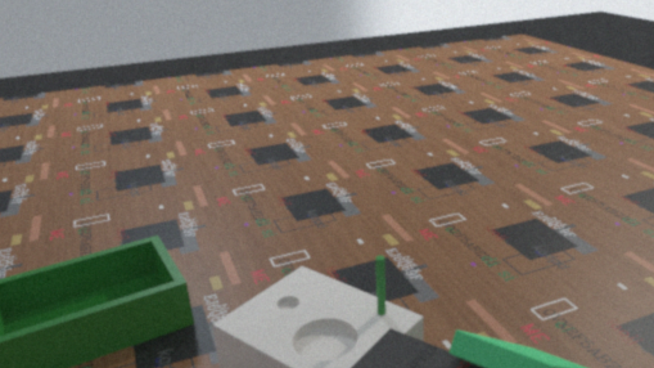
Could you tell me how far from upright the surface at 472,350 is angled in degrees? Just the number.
39

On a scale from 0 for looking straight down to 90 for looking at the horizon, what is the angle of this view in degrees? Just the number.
66

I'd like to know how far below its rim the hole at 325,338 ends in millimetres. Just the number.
7

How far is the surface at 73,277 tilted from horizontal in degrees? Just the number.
90

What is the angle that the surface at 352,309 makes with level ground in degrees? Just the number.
0

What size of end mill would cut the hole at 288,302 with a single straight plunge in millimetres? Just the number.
15

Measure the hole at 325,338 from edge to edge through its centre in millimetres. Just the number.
40

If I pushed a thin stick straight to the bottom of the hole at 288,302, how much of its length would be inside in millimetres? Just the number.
5

